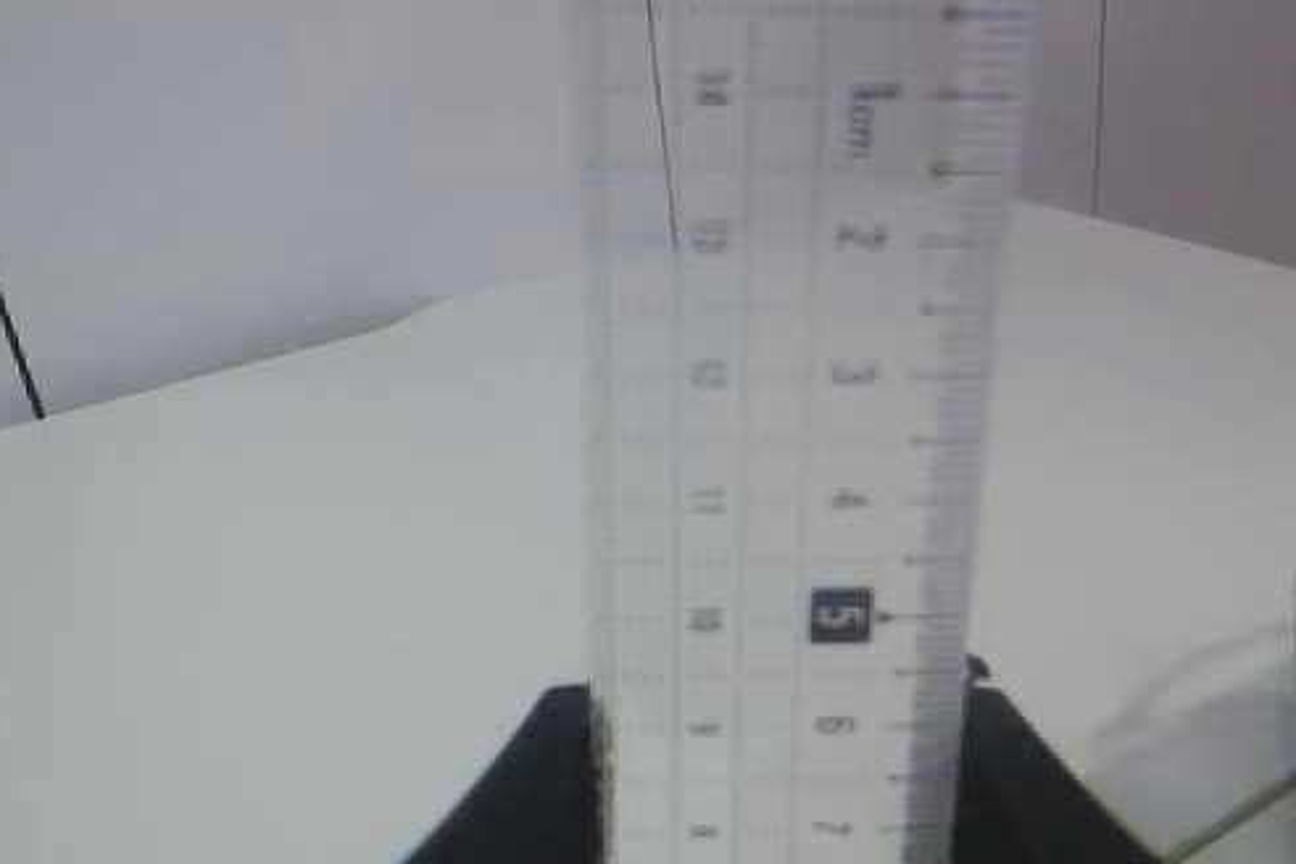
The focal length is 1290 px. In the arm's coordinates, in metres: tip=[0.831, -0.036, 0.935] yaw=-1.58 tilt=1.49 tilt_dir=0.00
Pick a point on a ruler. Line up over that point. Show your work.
Ruler: at (804, 35)
Spot straight below the gripper: (774, 781)
Offset right in the picture ≈ 0.005 m
Offset up in the picture ≈ -0.001 m
Picture right, in the arm's axes = (cos(yaw), sin(yaw)) = (cos(-1.58), sin(-1.58)) = (-0.009, -1.000)
Picture up, in the arm's axes = (-sin(yaw), cos(yaw)) = (1.000, -0.009)
Move = offset right × picture right + offset up × picture up = 0.005 × (-0.009, -1.000) + (-0.001) × (1.000, -0.009) = (-0.001, -0.005) m
Target = tip + move = (0.831, -0.036) + (-0.001, -0.005) = (0.830, -0.041) m
Distance to move = √((-0.001)² + (-0.005)²) = 0.005 m
Lined up to begin with (within 0.02 m)? 0.005 < 0.02, so yes
